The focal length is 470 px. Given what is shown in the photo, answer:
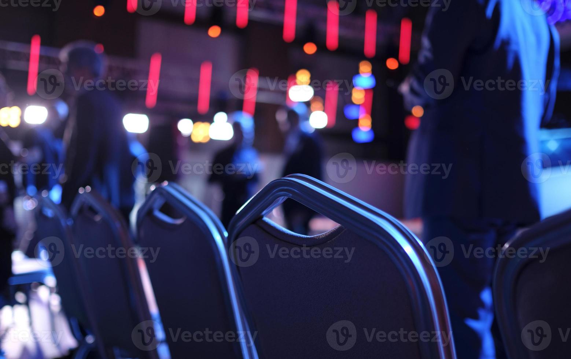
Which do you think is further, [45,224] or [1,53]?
[1,53]

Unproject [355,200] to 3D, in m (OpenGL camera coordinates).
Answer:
(0.07, -0.02, -0.48)

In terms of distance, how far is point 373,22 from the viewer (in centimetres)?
883

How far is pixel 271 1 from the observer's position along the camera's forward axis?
24.0ft

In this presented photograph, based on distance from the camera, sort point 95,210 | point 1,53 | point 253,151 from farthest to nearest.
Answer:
point 1,53 → point 253,151 → point 95,210

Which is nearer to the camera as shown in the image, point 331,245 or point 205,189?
point 331,245

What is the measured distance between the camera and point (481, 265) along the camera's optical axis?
4.45 ft

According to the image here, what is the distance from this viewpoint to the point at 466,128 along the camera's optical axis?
1.39 m

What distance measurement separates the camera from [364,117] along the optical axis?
9852 millimetres

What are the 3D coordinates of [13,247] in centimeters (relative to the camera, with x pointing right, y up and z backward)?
(-100, -25, -172)

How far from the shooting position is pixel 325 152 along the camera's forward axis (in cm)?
930

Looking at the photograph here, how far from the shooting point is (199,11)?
27.7 feet

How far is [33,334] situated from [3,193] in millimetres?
968

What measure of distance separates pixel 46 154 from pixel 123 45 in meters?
4.43

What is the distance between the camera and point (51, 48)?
719cm

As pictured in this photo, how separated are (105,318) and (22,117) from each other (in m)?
6.84

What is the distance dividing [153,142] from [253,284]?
4.40 m

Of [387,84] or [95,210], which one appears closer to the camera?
[95,210]

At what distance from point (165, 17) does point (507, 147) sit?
7.75m

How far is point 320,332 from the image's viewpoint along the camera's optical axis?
53cm

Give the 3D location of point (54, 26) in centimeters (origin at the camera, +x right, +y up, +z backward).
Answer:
(-360, 239, -730)

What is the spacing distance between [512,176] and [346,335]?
106 cm

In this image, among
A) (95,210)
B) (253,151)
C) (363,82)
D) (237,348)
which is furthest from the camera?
(363,82)
